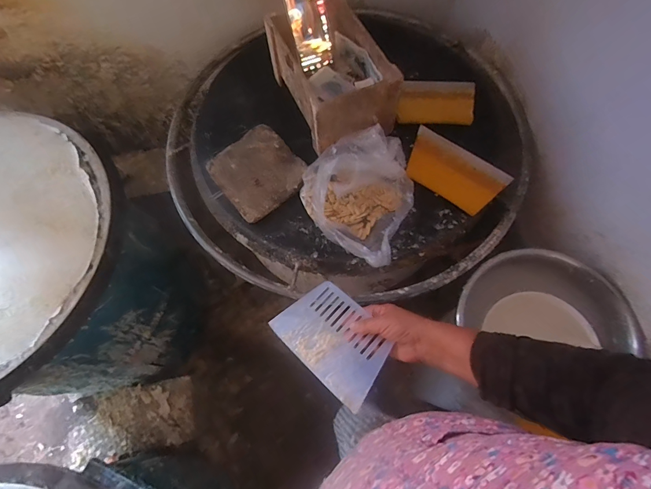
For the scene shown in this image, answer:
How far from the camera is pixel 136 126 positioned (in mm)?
1191

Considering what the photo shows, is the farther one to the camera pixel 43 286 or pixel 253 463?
pixel 253 463

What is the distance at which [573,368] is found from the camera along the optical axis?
1.159 feet

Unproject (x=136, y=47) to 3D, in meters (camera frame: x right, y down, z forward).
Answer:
(-0.508, -0.528, 0.932)

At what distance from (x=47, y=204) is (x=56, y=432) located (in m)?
1.013

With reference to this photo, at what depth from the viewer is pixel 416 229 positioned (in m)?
0.639

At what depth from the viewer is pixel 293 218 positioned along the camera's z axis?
2.116 ft

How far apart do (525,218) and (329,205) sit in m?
0.518

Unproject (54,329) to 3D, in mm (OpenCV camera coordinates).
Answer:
(-479, 151, 613)

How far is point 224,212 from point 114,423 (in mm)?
869

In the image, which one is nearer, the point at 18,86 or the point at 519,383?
the point at 519,383

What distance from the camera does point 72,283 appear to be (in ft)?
2.099

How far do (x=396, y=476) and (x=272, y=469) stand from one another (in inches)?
42.47

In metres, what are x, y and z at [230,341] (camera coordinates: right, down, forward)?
(-0.367, 0.375, 1.343)

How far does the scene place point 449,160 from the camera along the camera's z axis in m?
0.687

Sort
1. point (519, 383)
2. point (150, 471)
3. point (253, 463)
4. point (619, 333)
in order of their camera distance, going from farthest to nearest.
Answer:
1. point (253, 463)
2. point (150, 471)
3. point (619, 333)
4. point (519, 383)

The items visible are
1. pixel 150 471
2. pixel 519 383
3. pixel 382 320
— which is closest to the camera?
pixel 519 383

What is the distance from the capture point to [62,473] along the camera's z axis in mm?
560

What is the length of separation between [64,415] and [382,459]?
1410mm

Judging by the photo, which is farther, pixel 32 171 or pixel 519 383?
pixel 32 171

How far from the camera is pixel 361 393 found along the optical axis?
46.6 cm

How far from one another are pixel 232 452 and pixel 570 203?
1.220 metres

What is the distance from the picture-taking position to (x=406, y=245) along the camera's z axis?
625 millimetres
